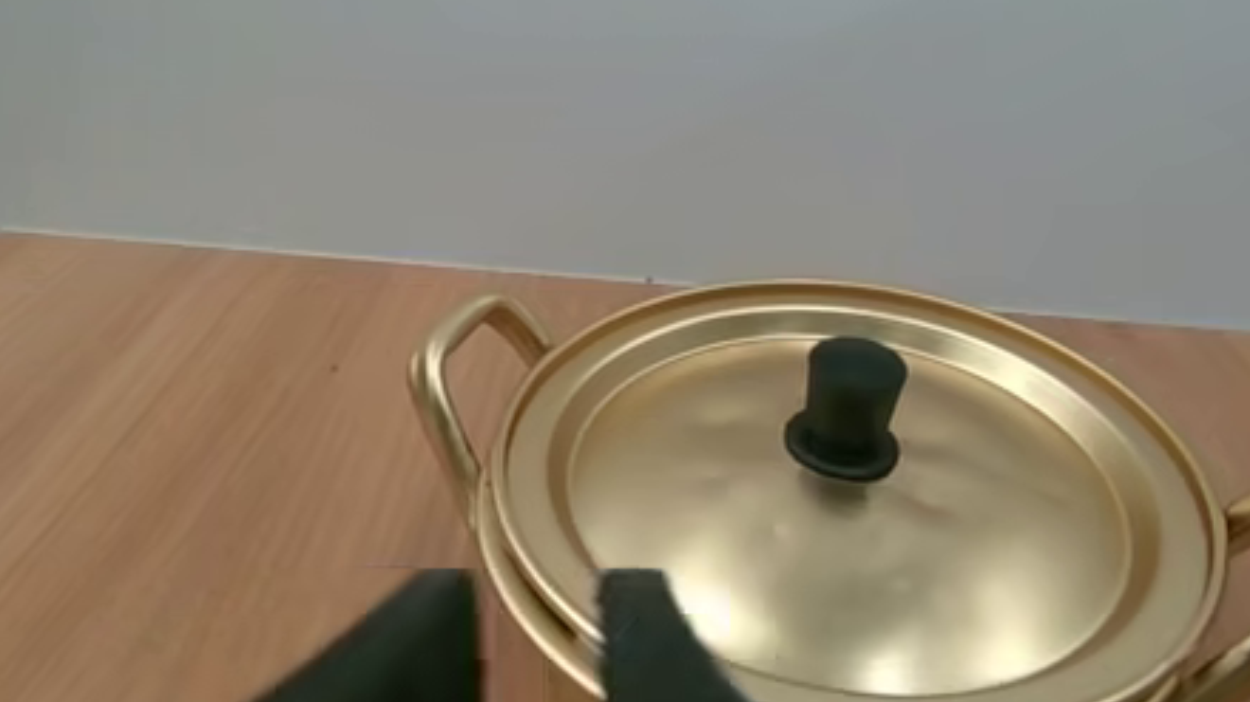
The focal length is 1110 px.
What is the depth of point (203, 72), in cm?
46.2
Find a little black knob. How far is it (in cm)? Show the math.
Pixel: (848, 407)
Opposite edges: (837, 477), (854, 339)
Size in pixels = √((854 - 837)² + (477 - 339)²) = 139 px
True size ≈ 3.1 cm
Distance from the camera = focal length × true size / size in pixels = 1110 × 3.1 / 139 = 24.8 cm
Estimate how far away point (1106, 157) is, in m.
0.46
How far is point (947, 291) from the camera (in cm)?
49.7
